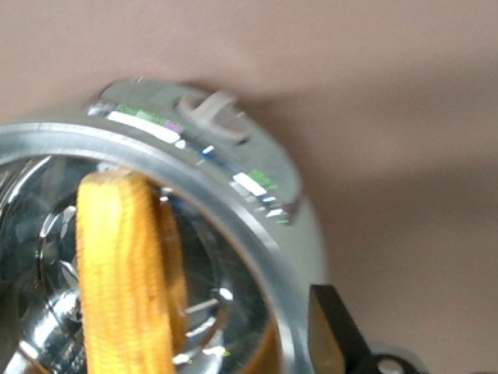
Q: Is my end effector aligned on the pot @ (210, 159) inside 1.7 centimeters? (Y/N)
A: N
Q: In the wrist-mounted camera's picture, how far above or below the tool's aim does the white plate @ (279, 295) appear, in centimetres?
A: not in frame
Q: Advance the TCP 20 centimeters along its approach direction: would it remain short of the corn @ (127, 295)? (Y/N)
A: N
